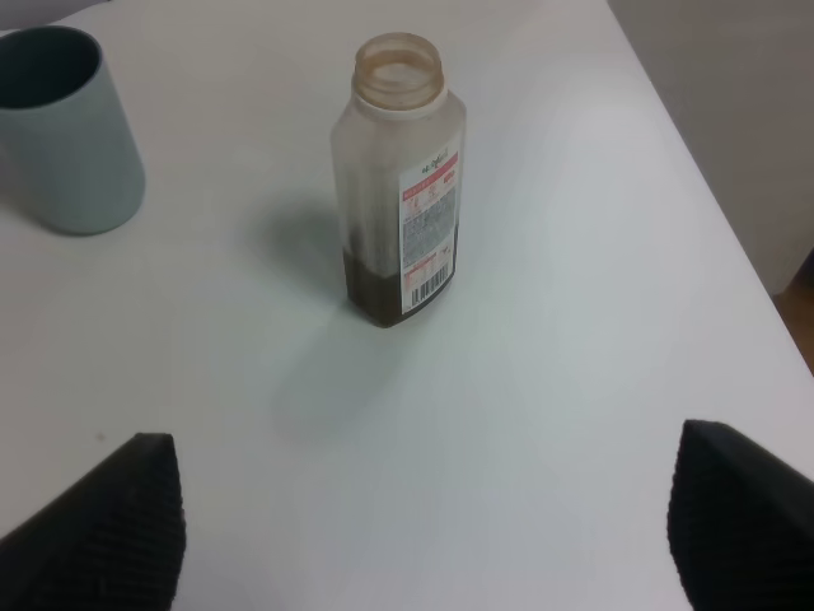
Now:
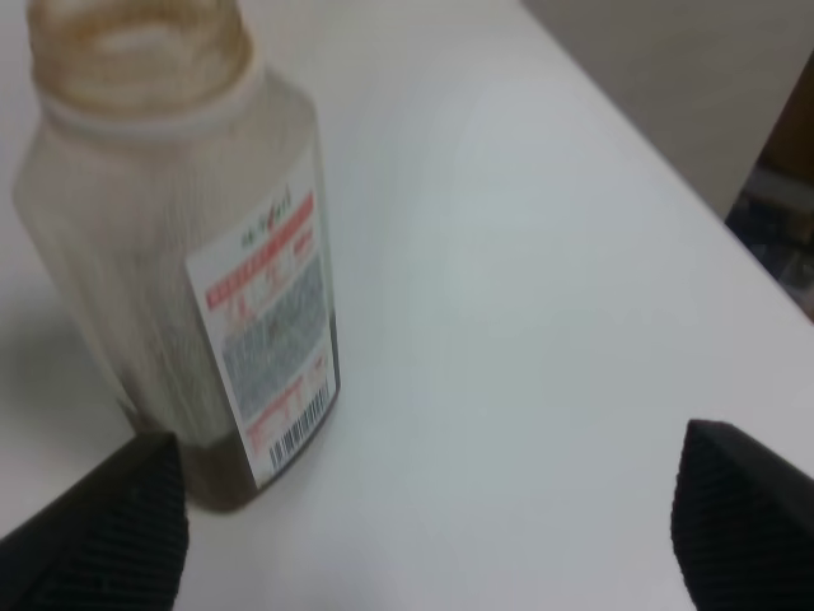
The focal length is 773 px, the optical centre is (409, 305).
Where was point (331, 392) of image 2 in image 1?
[449, 272]
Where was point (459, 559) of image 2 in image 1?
[506, 371]
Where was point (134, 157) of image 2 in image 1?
[387, 126]
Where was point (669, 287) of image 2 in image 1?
[679, 250]
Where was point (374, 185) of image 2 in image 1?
[498, 158]
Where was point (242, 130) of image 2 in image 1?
[433, 119]
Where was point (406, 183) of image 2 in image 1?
[519, 160]
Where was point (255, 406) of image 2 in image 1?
[410, 261]
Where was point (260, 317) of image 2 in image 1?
[422, 212]
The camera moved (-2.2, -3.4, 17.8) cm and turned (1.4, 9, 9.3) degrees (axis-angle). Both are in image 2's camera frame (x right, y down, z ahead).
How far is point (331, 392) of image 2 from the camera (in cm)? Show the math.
Same point in image 1: (449, 272)
Lens distortion: small
Corrected for the turn = (449, 272) rotated by (-1.4, -9, -9.3) degrees = (323, 295)
Parallax in y = 295 − 392 = -97 px
Pixels from centre = 295 − 305 = -10 px
Depth = (focal length × move down − pixels from centre × move ahead) / parallax = (773 × (-3.4) − (-10) × 17.8) / (-97) = (-2628.2 − (-178)) / (-97) = -2450.2 / (-97) = 25.3 cm
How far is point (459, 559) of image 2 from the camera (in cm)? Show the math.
Same point in image 1: (506, 371)
Lens distortion: small
Corrected for the turn = (506, 371) rotated by (-1.4, -9, -9.3) degrees = (396, 383)
Parallax in y = 383 − 559 = -176 px
Pixels from centre = 383 − 305 = 78 px
Depth = (focal length × move down − pixels from centre × move ahead) / parallax = (773 × (-3.4) − 78 × 17.8) / (-176) = (-2628.2 − 1388.4) / (-176) = -4016.6 / (-176) = 22.8 cm
